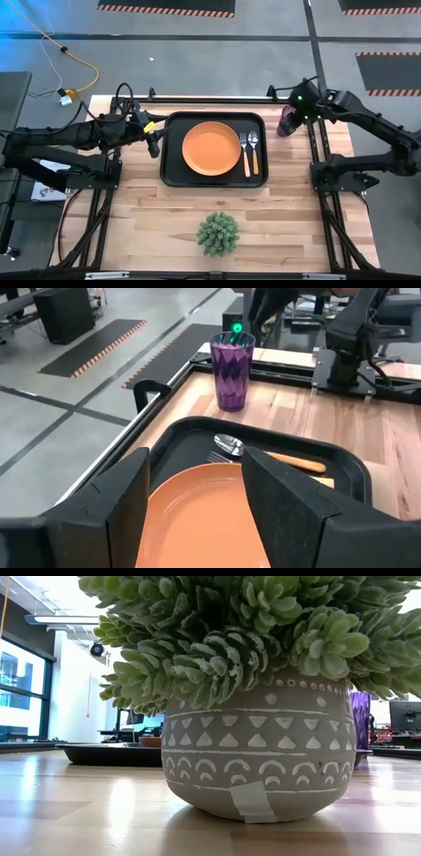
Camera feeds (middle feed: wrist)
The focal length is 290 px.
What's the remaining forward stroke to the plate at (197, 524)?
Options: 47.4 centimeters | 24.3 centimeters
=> 24.3 centimeters
